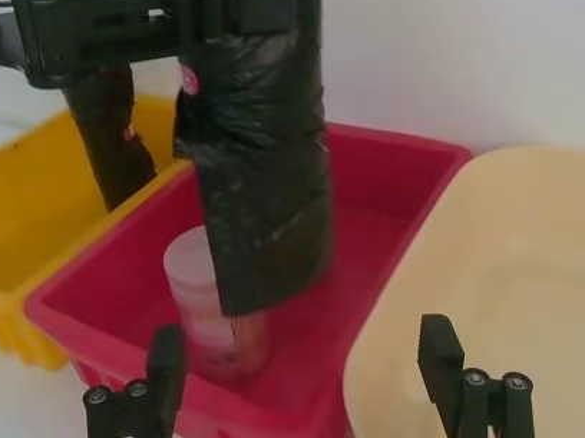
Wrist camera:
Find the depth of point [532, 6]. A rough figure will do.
approx. 333 mm
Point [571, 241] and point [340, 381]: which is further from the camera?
point [571, 241]
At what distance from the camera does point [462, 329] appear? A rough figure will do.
approx. 349 mm
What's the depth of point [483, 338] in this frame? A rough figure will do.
approx. 342 mm
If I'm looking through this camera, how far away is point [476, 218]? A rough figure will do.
approx. 378 mm
